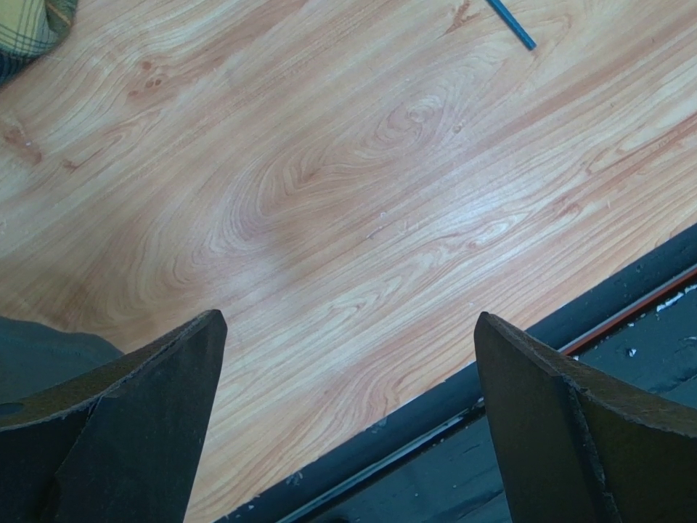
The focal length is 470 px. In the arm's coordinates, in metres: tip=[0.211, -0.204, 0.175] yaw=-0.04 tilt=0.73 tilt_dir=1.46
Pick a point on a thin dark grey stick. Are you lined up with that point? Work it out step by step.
Thin dark grey stick: pixel (512, 22)
Where the gripper would land if lowered straight down: (336, 256)
Gap right in the picture ≈ 0.110 m
Gap up in the picture ≈ 0.150 m
Picture right, in the arm's axes = (cos(yaw), sin(yaw)) = (cos(-0.04), sin(-0.04)) = (0.999, -0.040)
Picture up, in the arm's axes = (-sin(yaw), cos(yaw)) = (0.040, 0.999)
Move = gap right × picture right + gap up × picture up = 0.110 × (0.999, -0.040) + 0.150 × (0.040, 0.999) = (0.116, 0.145) m
Goal = tip + move = (0.211, -0.204) + (0.116, 0.145) = (0.327, -0.059) m
Length of the move = √(0.116² + 0.145²) = 0.186 m
Lined up (within 0.02 m)? 0.186 ≥ 0.02, so no
